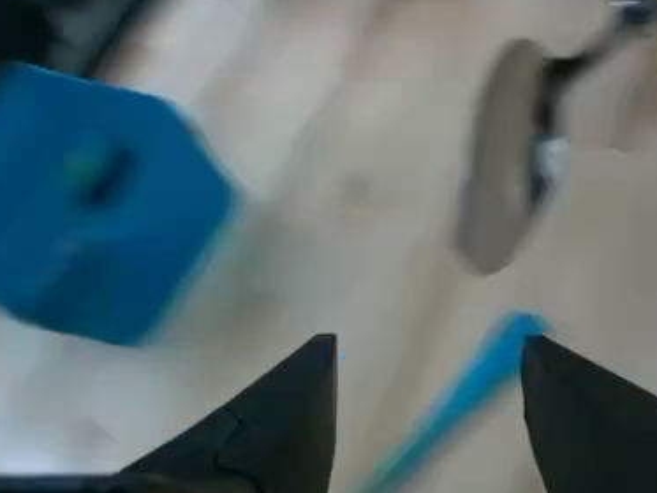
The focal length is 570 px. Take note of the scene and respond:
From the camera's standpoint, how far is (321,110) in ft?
1.114

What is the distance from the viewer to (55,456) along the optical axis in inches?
12.08

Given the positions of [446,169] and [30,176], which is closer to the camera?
[446,169]

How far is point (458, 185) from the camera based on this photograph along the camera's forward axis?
10.62 inches

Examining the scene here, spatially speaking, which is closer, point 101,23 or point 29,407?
point 29,407

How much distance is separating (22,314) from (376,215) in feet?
0.549

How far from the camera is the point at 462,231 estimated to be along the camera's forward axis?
25.8 cm

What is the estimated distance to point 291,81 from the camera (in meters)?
0.365

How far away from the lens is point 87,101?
360 millimetres

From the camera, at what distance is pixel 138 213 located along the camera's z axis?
0.283 m

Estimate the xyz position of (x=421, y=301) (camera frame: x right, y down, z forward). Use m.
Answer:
(0.042, 0.025, 0.250)

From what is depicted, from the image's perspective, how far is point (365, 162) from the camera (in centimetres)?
30.4

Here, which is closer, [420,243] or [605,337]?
[605,337]

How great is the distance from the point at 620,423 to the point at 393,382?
17.5 centimetres

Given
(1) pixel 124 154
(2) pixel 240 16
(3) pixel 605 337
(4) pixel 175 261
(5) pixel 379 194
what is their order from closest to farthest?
(3) pixel 605 337 < (5) pixel 379 194 < (4) pixel 175 261 < (1) pixel 124 154 < (2) pixel 240 16

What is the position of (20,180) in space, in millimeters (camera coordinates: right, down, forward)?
(-211, -45, 412)

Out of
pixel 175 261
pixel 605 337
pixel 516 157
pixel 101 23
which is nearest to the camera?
pixel 605 337

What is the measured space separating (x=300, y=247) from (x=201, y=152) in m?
0.071

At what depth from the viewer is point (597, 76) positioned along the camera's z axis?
0.263 m

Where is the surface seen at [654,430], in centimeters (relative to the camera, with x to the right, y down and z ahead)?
(3.9, 2.2, 6.4)

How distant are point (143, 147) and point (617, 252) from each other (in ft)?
0.937

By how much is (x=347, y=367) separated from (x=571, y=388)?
17.8 centimetres

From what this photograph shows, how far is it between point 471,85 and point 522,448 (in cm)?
18.4
